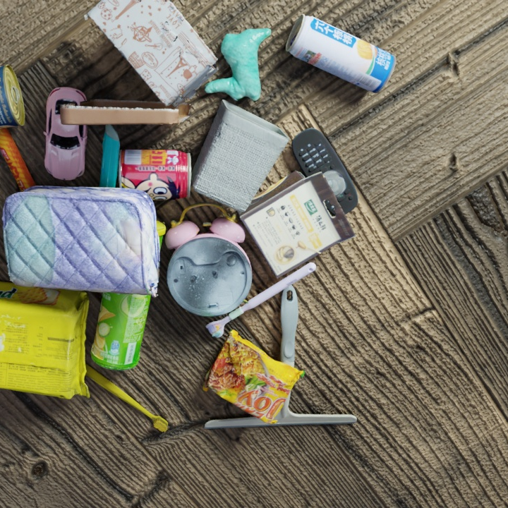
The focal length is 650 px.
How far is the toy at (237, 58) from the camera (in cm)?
84.3
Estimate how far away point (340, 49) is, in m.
0.809
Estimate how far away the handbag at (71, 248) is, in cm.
82.0
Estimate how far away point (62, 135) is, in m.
0.829
